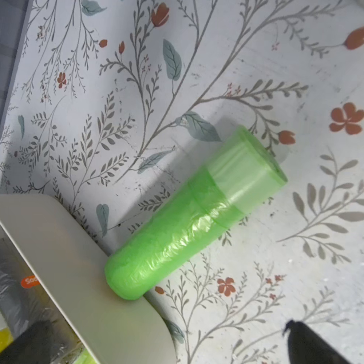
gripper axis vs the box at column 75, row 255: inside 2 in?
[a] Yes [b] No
[b]

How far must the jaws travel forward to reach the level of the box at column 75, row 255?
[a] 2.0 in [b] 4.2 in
[b]

